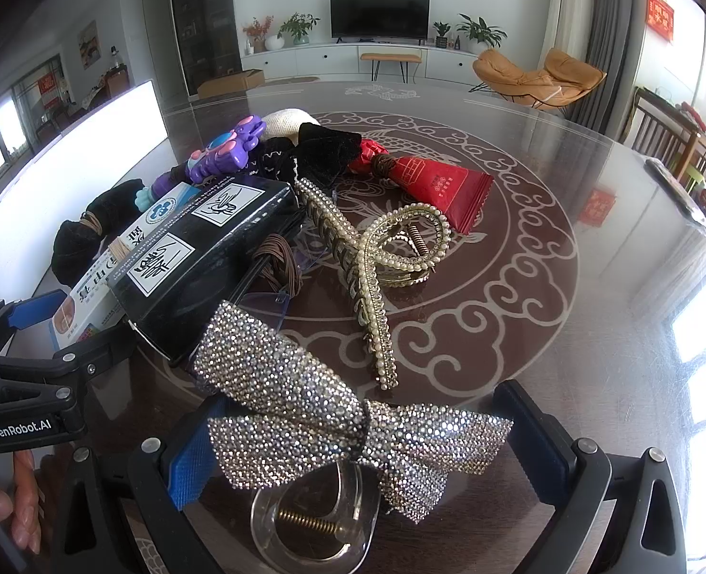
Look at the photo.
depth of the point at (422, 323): 5 inches
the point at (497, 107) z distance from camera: 14 inches
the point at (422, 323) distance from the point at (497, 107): 16 inches
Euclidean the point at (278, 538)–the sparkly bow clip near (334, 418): 3 inches
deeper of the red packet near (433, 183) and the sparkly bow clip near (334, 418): the red packet
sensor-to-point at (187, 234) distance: 5 inches
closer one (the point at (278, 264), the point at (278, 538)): the point at (278, 538)
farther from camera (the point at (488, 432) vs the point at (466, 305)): the point at (466, 305)
